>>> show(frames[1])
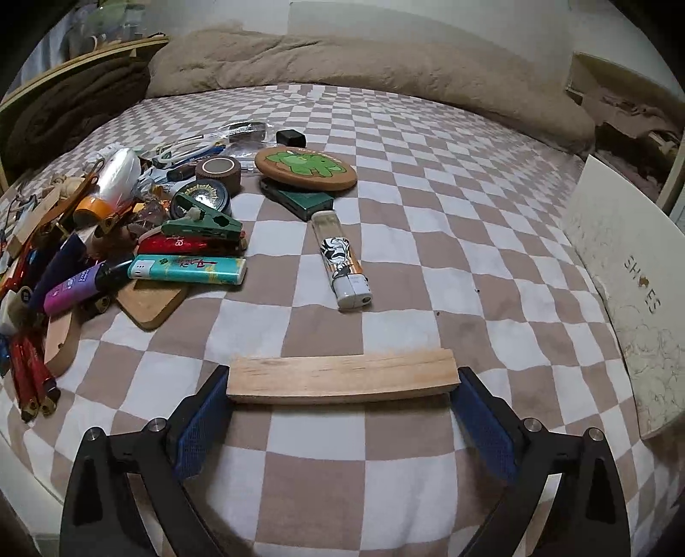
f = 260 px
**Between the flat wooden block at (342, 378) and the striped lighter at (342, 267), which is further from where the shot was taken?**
striped lighter

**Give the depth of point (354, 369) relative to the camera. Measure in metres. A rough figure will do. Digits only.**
0.10

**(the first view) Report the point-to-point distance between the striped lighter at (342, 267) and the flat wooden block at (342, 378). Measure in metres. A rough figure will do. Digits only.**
0.07

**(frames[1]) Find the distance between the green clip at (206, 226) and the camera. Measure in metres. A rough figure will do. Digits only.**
0.14

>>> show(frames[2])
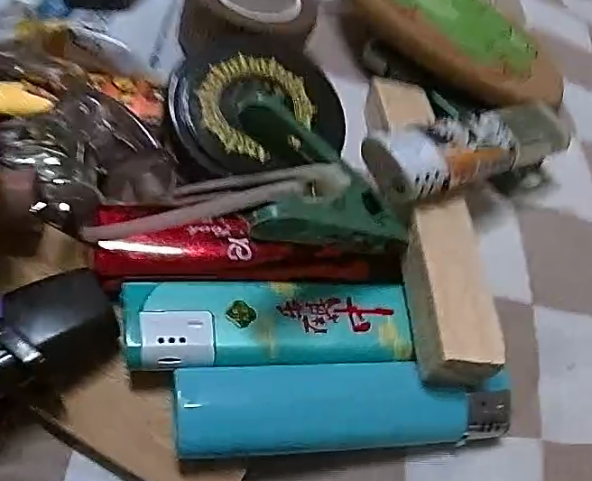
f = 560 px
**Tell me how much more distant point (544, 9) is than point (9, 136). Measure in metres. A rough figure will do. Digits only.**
0.13

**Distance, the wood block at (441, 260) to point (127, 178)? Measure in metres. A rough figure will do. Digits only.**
0.08

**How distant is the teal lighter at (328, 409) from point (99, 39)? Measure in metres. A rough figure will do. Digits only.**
0.14

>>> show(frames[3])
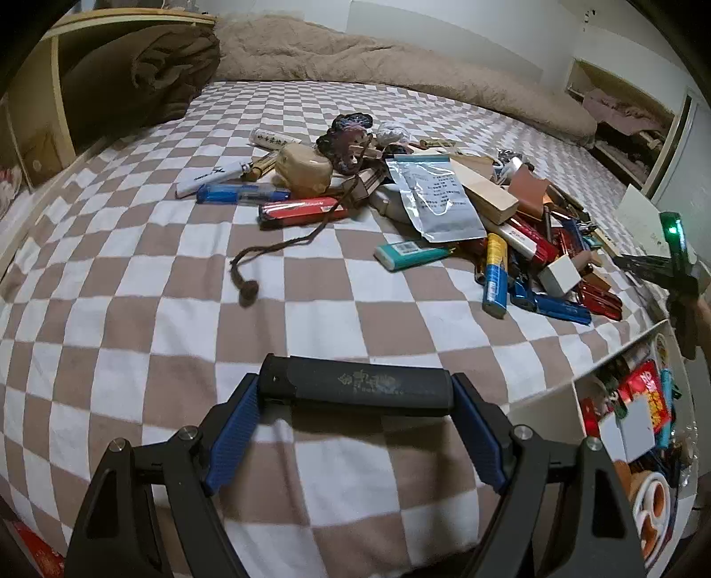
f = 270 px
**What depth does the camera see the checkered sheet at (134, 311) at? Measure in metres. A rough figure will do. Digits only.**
0.12

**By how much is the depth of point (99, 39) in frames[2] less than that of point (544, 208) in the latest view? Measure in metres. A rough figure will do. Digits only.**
0.07

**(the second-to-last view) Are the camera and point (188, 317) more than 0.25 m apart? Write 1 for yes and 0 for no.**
0

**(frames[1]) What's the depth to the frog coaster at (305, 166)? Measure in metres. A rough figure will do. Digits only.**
0.21

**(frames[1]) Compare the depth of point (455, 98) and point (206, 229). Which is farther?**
point (455, 98)

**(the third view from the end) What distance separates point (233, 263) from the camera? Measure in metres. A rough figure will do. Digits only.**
0.15

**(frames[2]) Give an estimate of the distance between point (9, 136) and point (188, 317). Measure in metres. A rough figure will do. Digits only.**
0.07

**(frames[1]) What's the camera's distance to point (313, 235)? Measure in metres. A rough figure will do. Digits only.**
0.18

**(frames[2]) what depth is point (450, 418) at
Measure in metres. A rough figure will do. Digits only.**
0.13

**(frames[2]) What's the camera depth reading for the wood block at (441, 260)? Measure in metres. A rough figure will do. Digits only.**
0.14

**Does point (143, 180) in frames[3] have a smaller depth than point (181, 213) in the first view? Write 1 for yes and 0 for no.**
0

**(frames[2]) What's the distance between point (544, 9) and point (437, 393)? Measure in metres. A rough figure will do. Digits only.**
0.24

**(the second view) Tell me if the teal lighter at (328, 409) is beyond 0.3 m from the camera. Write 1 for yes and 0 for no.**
0

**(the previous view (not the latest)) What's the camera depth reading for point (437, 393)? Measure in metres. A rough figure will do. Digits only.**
0.13

